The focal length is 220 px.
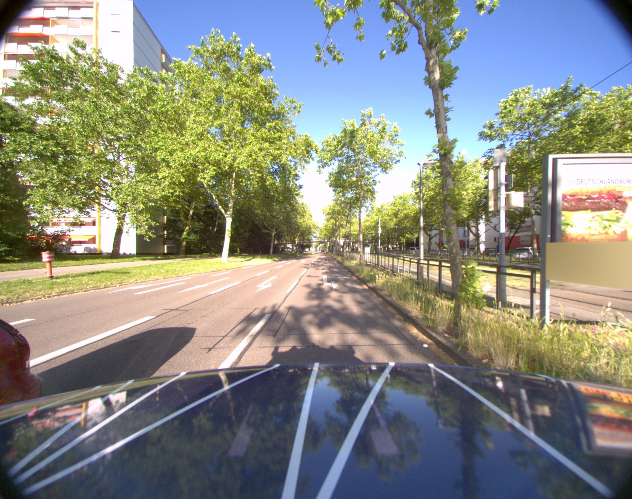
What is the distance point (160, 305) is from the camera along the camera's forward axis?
24.4ft

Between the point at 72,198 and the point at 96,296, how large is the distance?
32.7 ft

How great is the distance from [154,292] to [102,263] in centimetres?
1224

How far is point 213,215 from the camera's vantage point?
3914cm

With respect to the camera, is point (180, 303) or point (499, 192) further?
point (180, 303)

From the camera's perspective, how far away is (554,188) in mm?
3174

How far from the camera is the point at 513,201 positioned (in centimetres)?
539

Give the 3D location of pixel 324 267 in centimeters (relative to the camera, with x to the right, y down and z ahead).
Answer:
(63, 141, 2038)

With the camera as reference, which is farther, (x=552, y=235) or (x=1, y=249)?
(x=1, y=249)

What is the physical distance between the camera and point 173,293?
9.34 metres

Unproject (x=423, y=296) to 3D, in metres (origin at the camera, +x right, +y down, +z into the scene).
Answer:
(3.24, 1.35, 6.75)

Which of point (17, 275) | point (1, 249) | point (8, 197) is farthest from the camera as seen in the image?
point (8, 197)

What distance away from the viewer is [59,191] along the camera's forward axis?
14158 millimetres

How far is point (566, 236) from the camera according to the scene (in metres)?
3.15

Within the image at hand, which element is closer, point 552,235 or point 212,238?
point 552,235

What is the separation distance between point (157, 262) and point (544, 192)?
25.2 meters

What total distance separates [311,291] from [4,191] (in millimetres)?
20316

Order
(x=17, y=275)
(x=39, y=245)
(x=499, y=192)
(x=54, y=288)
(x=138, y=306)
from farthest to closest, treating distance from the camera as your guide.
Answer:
(x=39, y=245)
(x=17, y=275)
(x=54, y=288)
(x=138, y=306)
(x=499, y=192)

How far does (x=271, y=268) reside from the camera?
21.3m

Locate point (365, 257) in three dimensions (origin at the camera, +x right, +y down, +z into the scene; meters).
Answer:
(3.86, 0.46, 17.79)

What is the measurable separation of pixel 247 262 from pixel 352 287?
64.4 feet

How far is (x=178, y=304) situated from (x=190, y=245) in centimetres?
3145

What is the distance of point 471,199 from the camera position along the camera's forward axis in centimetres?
424
